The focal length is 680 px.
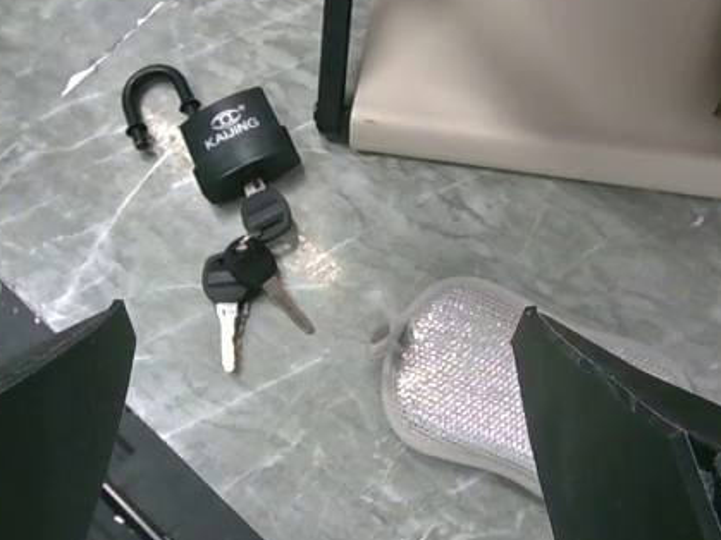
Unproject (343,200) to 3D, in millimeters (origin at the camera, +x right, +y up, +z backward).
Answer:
(-10, 40, -384)

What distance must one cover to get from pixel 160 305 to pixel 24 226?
9.7 cm

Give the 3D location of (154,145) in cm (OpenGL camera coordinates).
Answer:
(-12.3, 7.4, -39.7)

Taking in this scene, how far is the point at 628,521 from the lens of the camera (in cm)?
9.2

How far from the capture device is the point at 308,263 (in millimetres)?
375

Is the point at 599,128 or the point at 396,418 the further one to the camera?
the point at 599,128

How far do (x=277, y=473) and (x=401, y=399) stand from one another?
7.4cm

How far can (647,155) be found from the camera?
1.184 ft

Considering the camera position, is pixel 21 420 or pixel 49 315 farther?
pixel 49 315

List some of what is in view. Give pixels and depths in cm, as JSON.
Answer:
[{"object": "black padlock", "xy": [240, 145], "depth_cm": 36.4}]

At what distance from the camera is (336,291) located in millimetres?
370

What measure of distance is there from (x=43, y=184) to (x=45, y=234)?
1.25 inches

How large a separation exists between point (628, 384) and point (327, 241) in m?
0.285

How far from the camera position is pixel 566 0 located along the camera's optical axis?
387 mm

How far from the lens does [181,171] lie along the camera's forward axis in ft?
1.286

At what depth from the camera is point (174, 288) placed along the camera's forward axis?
373 mm

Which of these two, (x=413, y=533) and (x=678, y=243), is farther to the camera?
(x=678, y=243)

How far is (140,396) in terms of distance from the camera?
14.11 inches
